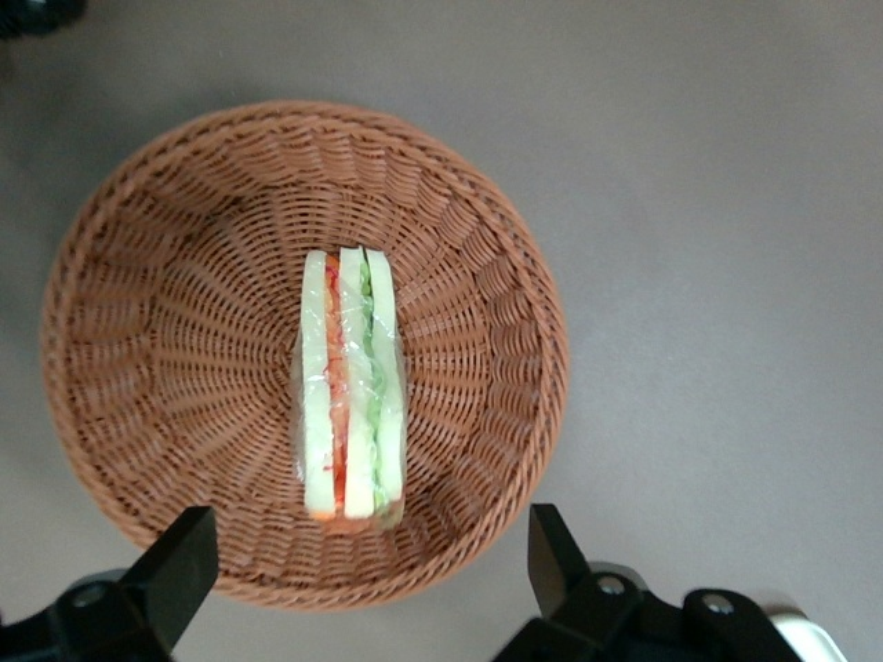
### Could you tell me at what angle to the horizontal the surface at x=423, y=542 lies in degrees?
62

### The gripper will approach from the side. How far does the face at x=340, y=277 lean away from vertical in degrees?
50

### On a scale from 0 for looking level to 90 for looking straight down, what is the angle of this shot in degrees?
81

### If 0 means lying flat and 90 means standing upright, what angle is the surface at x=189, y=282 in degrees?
3

